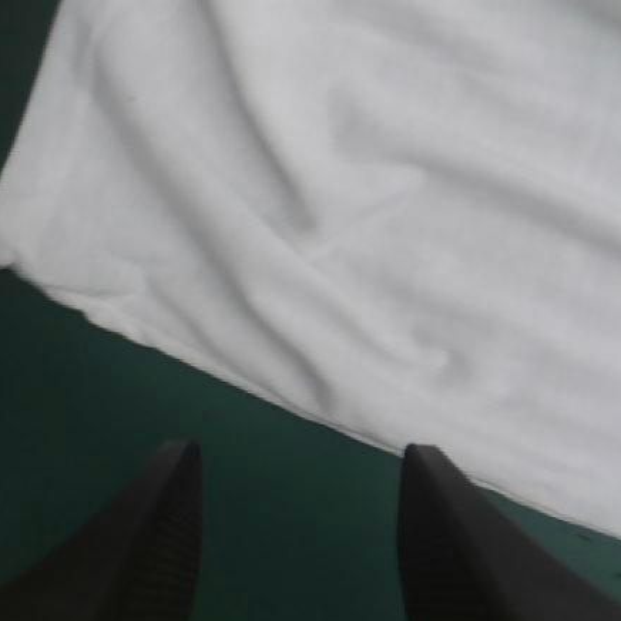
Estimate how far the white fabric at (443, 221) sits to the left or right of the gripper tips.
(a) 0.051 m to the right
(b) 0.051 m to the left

a

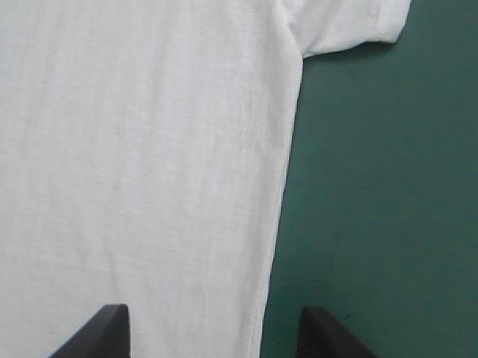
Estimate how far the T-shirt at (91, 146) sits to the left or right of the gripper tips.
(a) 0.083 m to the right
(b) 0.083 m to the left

b

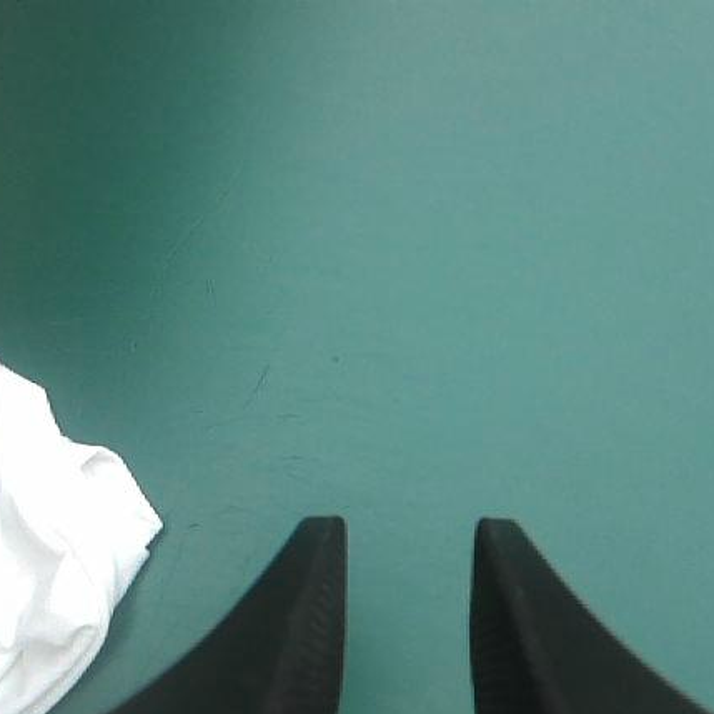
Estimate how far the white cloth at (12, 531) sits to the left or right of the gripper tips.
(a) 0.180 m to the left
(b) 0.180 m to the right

a

